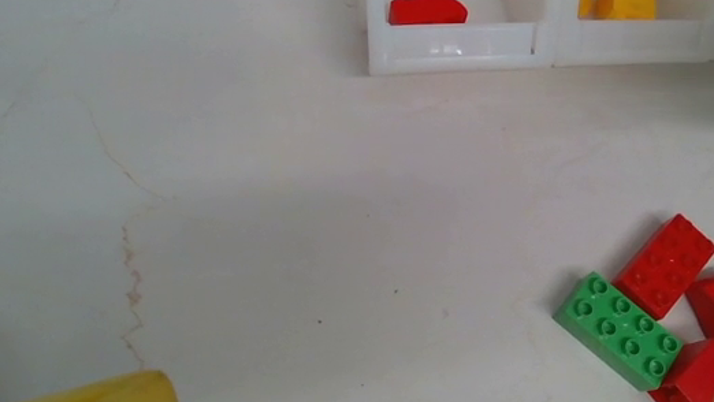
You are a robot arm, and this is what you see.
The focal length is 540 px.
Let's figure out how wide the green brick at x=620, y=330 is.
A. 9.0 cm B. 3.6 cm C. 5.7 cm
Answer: B
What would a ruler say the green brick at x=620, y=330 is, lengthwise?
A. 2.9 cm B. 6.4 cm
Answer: B
